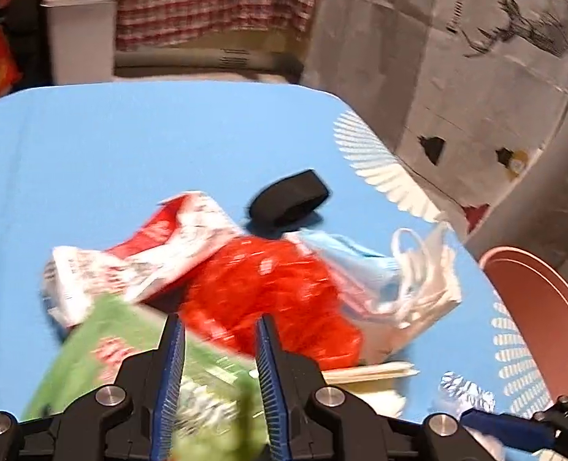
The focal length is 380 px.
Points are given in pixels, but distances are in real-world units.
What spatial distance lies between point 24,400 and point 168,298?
10.4 cm

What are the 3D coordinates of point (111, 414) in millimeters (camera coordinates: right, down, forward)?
(-33, 37, 63)

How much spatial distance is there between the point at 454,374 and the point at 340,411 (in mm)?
212

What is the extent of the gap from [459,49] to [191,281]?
2.080ft

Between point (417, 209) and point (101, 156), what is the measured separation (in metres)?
0.307

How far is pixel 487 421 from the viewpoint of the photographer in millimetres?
170

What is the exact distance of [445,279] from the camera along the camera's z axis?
0.618ft

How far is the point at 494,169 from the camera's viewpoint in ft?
1.979

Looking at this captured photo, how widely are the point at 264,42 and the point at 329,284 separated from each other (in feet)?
4.128

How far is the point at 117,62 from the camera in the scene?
1.069m

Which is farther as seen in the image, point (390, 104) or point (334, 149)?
point (390, 104)

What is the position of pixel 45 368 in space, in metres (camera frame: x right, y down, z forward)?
(-0.128, 0.078, 0.167)

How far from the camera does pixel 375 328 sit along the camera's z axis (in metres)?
0.200

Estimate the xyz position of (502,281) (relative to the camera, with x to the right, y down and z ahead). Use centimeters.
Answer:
(30.8, 6.9, 46.2)

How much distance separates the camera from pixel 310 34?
1112 millimetres

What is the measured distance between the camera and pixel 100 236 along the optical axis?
0.242 metres

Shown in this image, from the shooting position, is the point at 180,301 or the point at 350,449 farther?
the point at 180,301

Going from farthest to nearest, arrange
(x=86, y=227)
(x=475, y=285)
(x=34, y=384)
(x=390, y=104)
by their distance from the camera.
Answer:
(x=390, y=104) > (x=475, y=285) > (x=86, y=227) > (x=34, y=384)

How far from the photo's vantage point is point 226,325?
0.171 meters

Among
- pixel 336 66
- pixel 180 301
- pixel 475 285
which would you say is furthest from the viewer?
pixel 336 66

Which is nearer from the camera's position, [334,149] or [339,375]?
[339,375]

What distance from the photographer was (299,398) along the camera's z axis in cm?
8.3

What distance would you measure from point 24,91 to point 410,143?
70.5 cm
